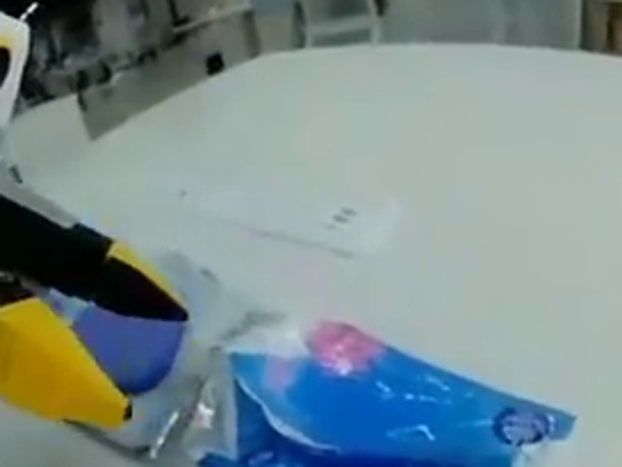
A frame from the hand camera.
The point at (78, 217): how much farther than the point at (436, 317)? (Unit: m) A rough figure will do. Just the number. 0.30
How far does the camera sit from the point at (559, 249)? (Unit: m) A rough figure will do. Just the number. 0.26
How far does the point at (363, 28) lie from the point of view of this shot? (Unit: m) A rough figure will do. Just the number. 2.71
What distance is the point at (146, 85) from the camera at? (Unit: m) A rough figure will do. Just the number. 5.13
How far away does the point at (573, 459) sit from the point where this was shot? (Unit: m) A rough figure will do. Just the number. 0.15
